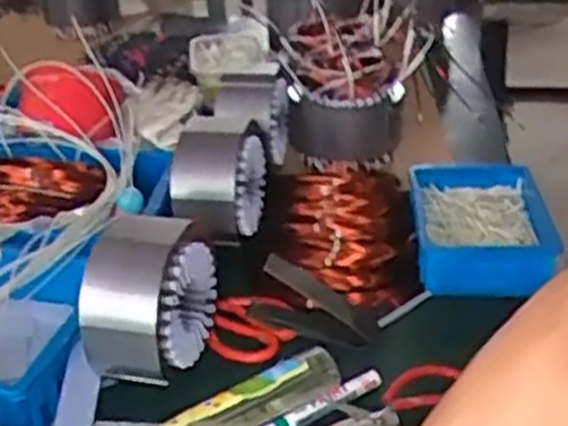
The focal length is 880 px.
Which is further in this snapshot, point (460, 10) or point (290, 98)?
point (460, 10)

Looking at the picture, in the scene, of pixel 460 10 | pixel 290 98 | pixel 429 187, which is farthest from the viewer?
pixel 460 10

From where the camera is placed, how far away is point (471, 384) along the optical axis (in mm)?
449

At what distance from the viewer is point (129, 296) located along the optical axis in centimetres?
75.5

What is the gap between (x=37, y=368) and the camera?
73.1 cm

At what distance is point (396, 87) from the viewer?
116.8cm

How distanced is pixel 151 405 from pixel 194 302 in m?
0.10

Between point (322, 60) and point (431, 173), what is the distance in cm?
26.5

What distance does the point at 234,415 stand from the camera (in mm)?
747

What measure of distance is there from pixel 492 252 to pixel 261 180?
0.925 ft

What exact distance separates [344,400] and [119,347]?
0.20 meters

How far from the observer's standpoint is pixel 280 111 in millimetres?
1147

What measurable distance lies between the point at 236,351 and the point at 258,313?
0.221ft

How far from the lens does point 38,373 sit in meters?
0.73

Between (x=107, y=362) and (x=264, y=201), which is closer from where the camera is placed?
(x=107, y=362)

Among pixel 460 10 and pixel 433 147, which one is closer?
pixel 433 147

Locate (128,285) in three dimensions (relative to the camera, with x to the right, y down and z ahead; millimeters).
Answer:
(-134, 62, 752)

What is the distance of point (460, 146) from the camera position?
1331 mm

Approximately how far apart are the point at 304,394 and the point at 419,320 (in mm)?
176

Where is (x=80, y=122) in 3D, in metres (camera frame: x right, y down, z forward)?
(-0.269, -0.120, 1.154)

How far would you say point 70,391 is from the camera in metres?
0.76

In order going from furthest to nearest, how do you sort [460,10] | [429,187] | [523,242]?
[460,10], [429,187], [523,242]

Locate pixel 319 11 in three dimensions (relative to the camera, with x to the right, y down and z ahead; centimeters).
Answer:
(5.4, -30.8, 134.3)
